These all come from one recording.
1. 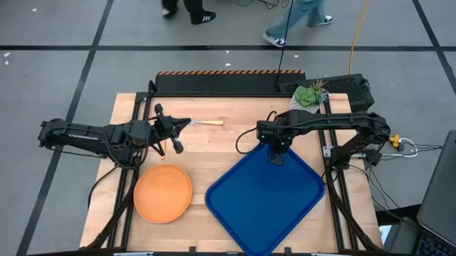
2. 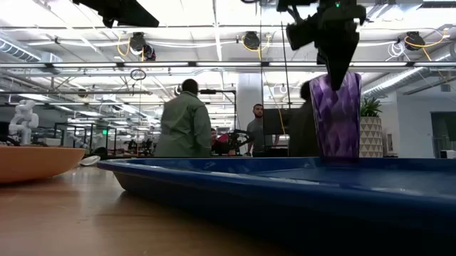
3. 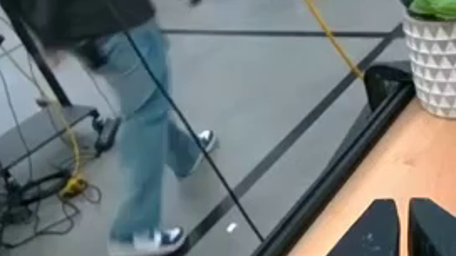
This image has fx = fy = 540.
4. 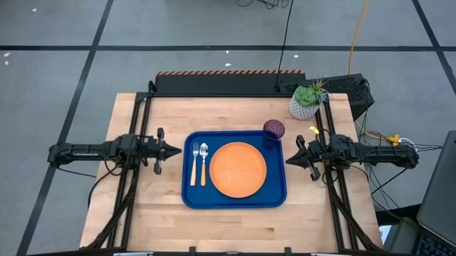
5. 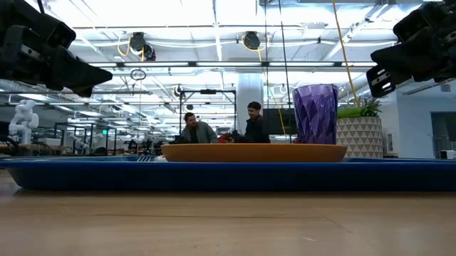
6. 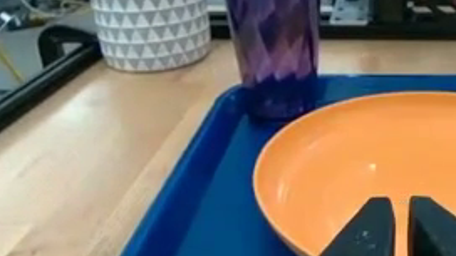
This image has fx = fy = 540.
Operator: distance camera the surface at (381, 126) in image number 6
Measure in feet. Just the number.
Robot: 1.5
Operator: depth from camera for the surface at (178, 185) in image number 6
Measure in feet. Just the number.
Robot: 1.3
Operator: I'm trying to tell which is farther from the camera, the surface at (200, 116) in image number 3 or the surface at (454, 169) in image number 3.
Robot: surface at (200, 116) in image number 3
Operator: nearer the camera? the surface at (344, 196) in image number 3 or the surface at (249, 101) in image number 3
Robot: surface at (344, 196) in image number 3
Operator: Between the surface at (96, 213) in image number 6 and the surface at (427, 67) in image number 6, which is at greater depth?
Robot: surface at (427, 67) in image number 6
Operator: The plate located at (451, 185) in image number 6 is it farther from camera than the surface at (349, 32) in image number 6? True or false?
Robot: false
